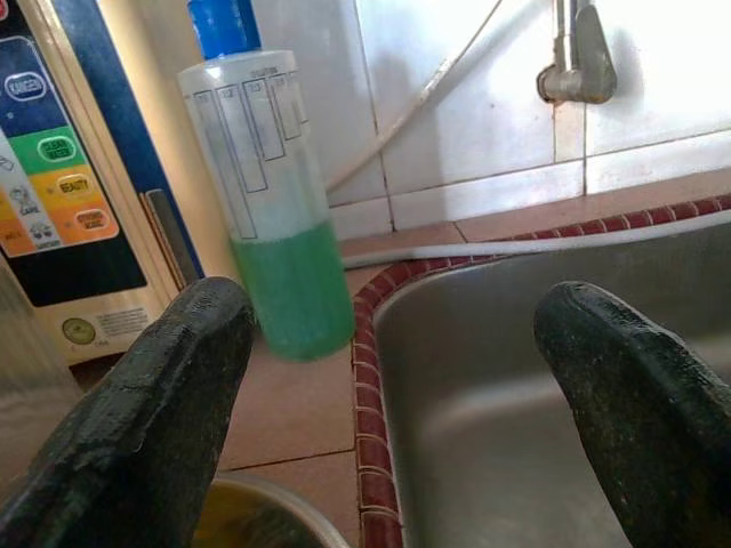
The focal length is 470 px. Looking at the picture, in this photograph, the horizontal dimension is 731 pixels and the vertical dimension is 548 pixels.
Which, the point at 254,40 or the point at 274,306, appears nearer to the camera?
the point at 254,40

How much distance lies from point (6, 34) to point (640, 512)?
28.2 cm

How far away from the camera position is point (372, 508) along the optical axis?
0.185m

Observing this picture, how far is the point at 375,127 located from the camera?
40.6cm

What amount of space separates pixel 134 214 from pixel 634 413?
24.2cm

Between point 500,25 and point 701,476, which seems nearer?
point 701,476

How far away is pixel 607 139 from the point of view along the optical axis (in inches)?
16.78

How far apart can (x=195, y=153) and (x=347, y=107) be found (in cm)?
19.8

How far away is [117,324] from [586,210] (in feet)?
1.254

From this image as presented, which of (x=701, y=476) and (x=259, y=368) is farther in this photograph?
(x=259, y=368)

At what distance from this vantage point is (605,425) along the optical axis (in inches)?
3.10

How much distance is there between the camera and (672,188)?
1.373ft

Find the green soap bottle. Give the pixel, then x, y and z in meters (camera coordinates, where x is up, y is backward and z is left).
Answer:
(280, 217), at (0.028, -0.241, 0.046)

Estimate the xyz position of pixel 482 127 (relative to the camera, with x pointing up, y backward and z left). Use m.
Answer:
(0.129, -0.413, -0.102)

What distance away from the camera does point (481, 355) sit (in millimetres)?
399

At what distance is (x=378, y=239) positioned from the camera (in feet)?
1.430

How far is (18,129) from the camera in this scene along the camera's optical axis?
0.220m

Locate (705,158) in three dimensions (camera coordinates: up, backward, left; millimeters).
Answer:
(108, -438, -323)
